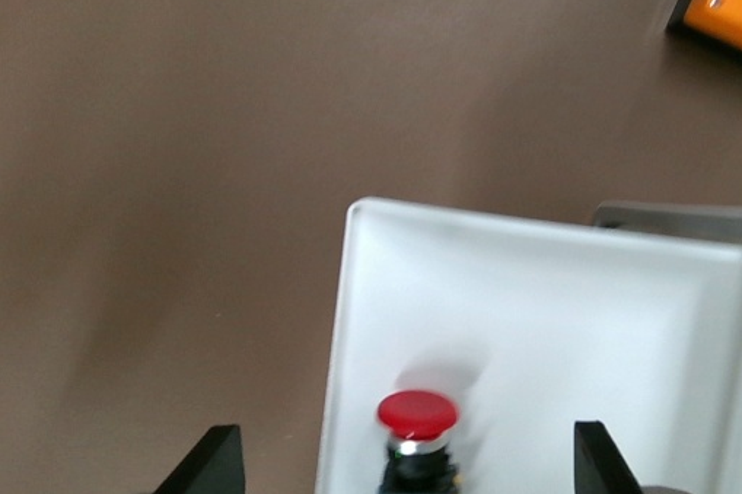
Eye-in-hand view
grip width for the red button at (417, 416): 3.6 cm.
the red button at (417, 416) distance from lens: 25.2 cm.
